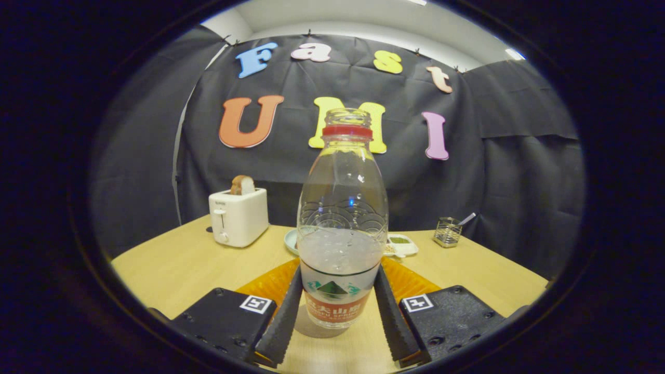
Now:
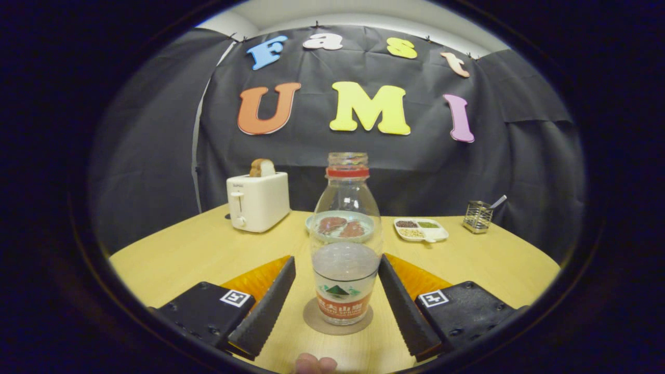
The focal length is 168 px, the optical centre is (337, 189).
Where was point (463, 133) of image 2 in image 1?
[438, 151]
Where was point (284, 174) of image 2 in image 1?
[264, 191]
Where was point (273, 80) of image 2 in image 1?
[256, 91]
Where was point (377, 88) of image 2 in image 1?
[358, 104]
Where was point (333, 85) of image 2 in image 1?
[315, 100]
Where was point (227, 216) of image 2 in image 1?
[209, 229]
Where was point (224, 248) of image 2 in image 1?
[211, 263]
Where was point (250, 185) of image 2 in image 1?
[232, 203]
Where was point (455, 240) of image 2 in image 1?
[425, 254]
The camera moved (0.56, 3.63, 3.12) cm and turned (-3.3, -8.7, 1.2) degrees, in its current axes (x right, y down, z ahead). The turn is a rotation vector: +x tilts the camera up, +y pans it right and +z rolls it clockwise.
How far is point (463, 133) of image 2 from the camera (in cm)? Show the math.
In image 1: (438, 151)
Lens distortion: too large to triangulate
Estimated depth ≈ 59.7 cm
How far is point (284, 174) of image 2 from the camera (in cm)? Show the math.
In image 1: (264, 191)
Lens distortion: small
With the camera's turn undone = (264, 191) rotated by (3.3, 8.7, -1.2) degrees = (293, 183)
Disparity in x = 293 − 284 = 9 px, too small to triangulate
Estimated depth ≈ 55.6 cm
